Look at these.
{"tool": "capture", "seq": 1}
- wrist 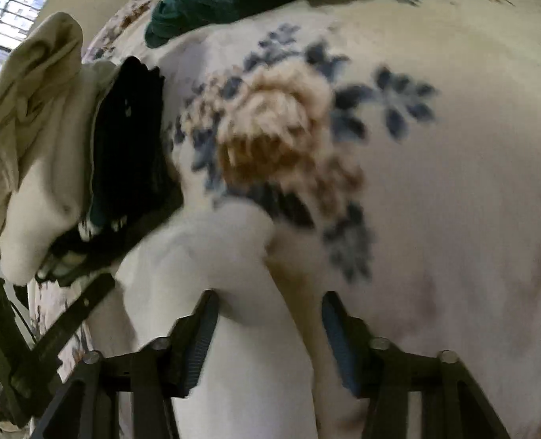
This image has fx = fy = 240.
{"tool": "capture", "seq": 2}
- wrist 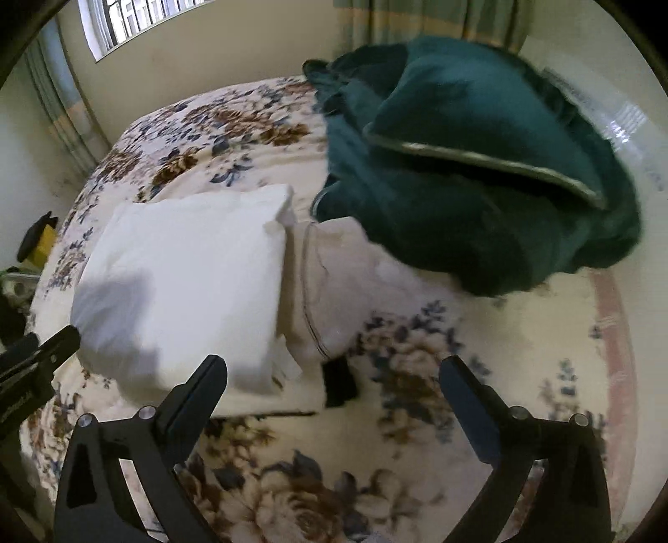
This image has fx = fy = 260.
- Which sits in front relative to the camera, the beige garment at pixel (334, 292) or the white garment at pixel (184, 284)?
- The white garment
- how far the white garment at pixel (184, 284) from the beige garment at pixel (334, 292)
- 12.0 cm
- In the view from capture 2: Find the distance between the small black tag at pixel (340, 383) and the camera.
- 33.0 cm
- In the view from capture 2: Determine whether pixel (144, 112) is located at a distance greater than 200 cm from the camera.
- No
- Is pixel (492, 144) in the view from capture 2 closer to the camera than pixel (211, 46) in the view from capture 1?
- No
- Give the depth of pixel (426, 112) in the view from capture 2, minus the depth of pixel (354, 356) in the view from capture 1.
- 23.2 cm
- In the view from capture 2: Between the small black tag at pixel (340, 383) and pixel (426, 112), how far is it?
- 40.7 cm
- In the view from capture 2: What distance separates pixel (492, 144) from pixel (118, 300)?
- 45.6 cm
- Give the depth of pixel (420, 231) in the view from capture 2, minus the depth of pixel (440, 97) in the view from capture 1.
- 26.3 cm
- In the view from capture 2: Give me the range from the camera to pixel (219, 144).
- 58.5 cm
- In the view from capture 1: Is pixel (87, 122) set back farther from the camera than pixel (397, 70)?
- Yes
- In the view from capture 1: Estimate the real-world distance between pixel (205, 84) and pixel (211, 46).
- 6.5 cm
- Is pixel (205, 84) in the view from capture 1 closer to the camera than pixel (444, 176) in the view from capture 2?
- Yes
